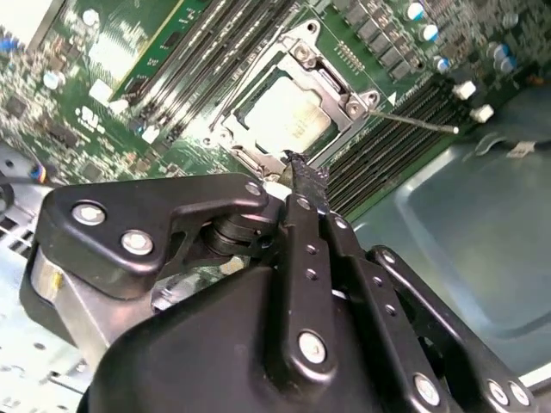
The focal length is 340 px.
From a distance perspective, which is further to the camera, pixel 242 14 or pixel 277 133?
pixel 277 133

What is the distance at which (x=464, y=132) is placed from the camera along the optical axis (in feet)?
0.730

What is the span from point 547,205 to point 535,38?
107 millimetres

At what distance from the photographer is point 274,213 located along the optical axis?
117mm

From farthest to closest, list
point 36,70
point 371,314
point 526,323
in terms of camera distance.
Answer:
point 36,70 → point 526,323 → point 371,314

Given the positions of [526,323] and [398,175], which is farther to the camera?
[398,175]

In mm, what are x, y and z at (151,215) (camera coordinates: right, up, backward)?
(-29, -3, -80)

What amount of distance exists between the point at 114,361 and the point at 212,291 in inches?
1.00

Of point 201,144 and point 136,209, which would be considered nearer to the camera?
point 136,209

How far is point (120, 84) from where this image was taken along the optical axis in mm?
176

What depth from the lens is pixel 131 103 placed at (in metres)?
0.203

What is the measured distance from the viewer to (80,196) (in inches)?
2.94

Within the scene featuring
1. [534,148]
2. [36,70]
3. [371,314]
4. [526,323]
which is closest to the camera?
[371,314]

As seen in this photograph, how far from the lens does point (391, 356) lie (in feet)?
0.226

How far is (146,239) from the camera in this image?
2.89 inches

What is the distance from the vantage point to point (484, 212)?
180mm

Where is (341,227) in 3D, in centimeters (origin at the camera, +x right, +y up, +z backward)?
(2.4, -0.8, -12.4)

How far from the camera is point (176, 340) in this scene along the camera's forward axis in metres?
0.059

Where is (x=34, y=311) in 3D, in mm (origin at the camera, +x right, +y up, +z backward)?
(-57, -25, -80)

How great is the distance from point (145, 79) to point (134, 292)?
160mm

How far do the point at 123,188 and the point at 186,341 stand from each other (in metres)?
0.043

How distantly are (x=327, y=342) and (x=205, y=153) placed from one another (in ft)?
0.608

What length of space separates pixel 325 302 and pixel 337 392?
0.059 feet
